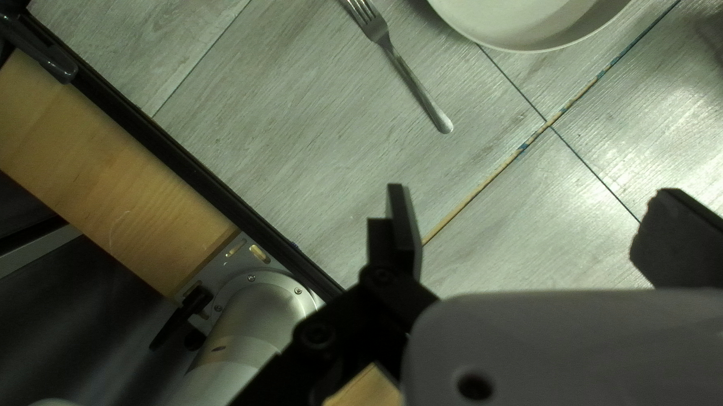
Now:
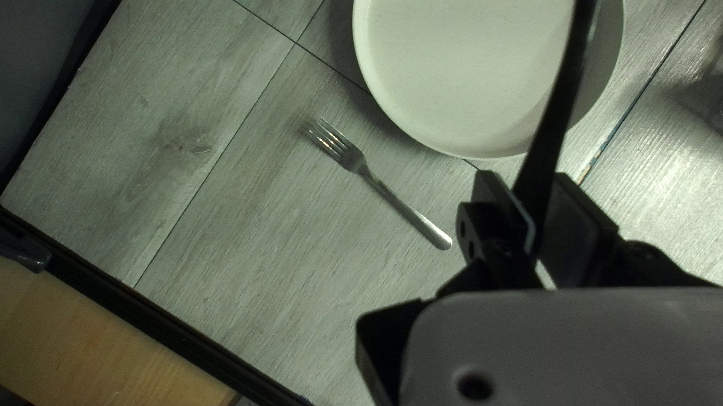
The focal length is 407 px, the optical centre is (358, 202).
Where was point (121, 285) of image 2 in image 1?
[140, 112]
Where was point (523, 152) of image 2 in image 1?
[542, 49]
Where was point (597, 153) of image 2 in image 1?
[606, 67]
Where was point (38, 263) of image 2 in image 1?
[66, 73]
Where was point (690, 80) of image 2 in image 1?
[714, 10]
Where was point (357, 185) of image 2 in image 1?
[376, 56]
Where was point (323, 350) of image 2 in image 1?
[318, 206]
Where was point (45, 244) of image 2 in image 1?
[72, 58]
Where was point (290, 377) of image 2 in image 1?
[285, 225]
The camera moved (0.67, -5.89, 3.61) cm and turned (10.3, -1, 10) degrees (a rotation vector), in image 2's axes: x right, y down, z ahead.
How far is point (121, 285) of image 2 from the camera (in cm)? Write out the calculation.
In image 1: (140, 112)
Lens distortion: small
With the camera's turn undone = (140, 112) rotated by (-10.3, 1, -10) degrees = (146, 224)
Parallax in y = 224 - 285 = -61 px
Pixels from centre = 224 - 202 = 22 px
Depth = (focal length × move down - pixels from centre × move ahead) / parallax = (407 × (-5.89) - 22 × 3.61) / (-61) = (-2397.23 - 79.42) / (-61) = -2476.65 / (-61) = 40.6 cm
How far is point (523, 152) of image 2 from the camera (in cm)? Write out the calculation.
In image 1: (542, 49)
Lens distortion: small
With the camera's turn undone = (542, 49) rotated by (-10.3, 1, -10) degrees = (518, 99)
Parallax in y = 99 - 152 = -53 px
Pixels from centre = 99 - 202 = -103 px
Depth = (focal length × move down - pixels from centre × move ahead) / parallax = (407 × (-5.89) - (-103) × 3.61) / (-53) = (-2397.23 - (-371.83)) / (-53) = -2025.4 / (-53) = 38.2 cm
